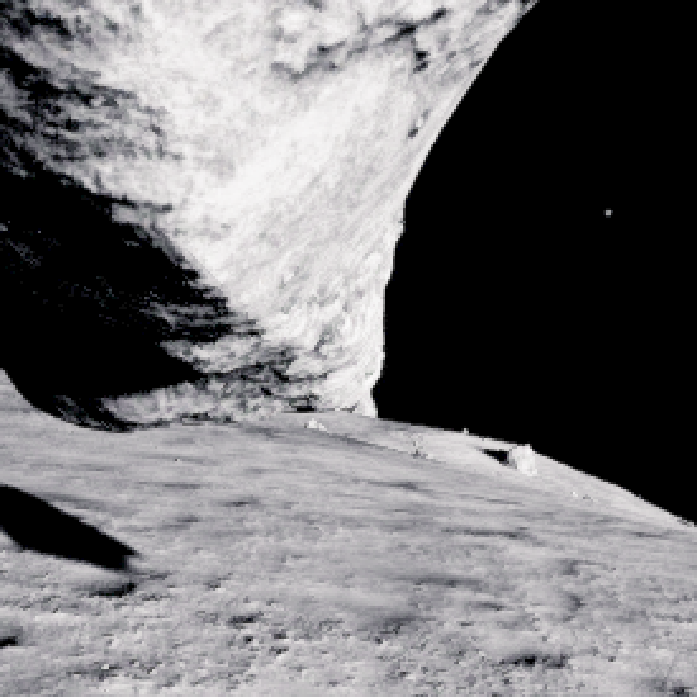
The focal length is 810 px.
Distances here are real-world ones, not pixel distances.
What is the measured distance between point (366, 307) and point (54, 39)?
957 millimetres

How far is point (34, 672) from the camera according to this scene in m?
4.05

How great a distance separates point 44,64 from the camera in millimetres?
644

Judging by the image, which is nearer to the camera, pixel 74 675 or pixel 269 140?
pixel 269 140

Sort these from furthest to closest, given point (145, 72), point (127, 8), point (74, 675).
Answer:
1. point (74, 675)
2. point (145, 72)
3. point (127, 8)

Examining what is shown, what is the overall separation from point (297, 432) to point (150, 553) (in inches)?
630

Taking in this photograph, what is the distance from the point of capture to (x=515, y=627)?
681cm

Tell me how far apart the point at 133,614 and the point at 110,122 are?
5.17 metres

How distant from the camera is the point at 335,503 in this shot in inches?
450

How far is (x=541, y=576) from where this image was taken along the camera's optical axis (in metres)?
9.02

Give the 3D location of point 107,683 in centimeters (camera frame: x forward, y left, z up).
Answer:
(412, 133, -185)

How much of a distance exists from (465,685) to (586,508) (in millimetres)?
13168

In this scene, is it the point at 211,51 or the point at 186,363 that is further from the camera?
the point at 186,363

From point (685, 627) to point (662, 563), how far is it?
3.61 metres

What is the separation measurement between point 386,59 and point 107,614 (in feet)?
16.6

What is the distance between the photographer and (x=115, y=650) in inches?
181

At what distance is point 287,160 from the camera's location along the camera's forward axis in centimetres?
84

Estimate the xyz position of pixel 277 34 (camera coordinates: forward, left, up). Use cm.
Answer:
(70, 6, 23)

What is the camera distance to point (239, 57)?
27.4 inches

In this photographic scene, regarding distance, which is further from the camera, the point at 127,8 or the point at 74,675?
the point at 74,675

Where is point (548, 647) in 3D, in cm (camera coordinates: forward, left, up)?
(642, -164, -247)

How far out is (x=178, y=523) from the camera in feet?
27.2

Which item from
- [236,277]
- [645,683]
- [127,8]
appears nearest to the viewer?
[127,8]
